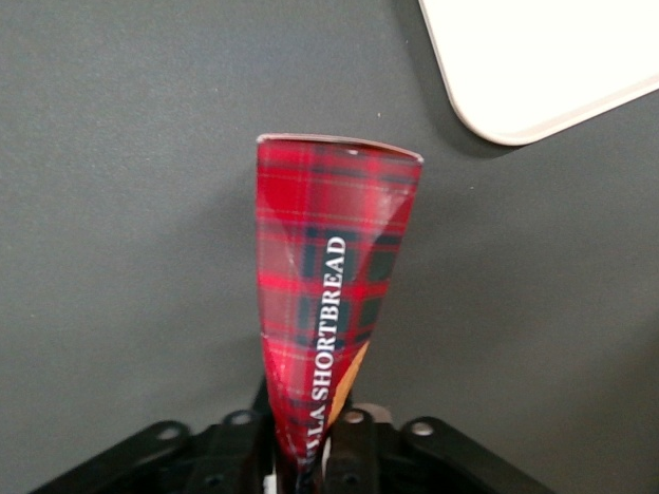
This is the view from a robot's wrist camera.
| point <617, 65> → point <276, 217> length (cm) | 20.0 |
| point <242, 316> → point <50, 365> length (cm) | 9.6 |
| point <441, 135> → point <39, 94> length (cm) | 18.0 |
